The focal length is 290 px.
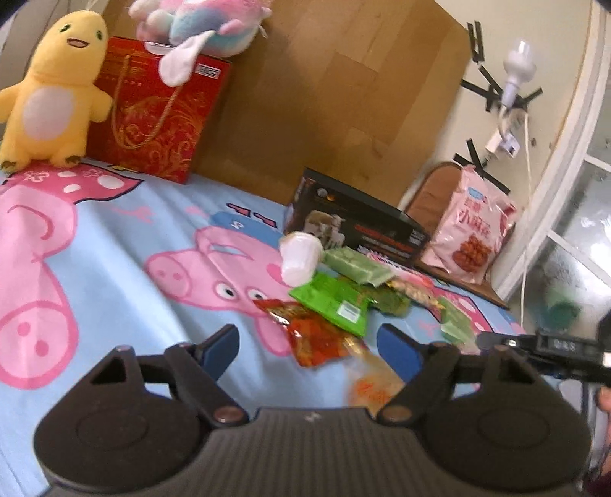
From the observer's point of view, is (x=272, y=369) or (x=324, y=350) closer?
(x=272, y=369)

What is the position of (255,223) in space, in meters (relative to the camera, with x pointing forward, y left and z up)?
(0.363, 0.074, 0.050)

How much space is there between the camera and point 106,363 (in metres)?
0.07

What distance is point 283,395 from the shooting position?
0.534ft

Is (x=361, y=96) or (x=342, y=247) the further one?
(x=361, y=96)

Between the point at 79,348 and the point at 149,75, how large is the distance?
1.183 ft

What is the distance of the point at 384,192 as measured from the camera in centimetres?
56.9

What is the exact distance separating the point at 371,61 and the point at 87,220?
49.9 centimetres

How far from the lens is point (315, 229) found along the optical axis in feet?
1.22

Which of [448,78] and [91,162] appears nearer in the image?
[91,162]

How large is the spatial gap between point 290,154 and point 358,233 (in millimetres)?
221

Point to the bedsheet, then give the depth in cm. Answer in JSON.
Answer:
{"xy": [115, 275], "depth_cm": 16.9}

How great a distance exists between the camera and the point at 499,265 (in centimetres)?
71.7

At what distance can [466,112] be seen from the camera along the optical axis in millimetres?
496

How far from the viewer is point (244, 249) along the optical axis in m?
0.29

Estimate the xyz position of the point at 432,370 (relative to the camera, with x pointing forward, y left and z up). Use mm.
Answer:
(77, -36, -33)

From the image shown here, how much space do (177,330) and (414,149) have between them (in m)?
0.53

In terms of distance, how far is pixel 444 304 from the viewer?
13.60 inches
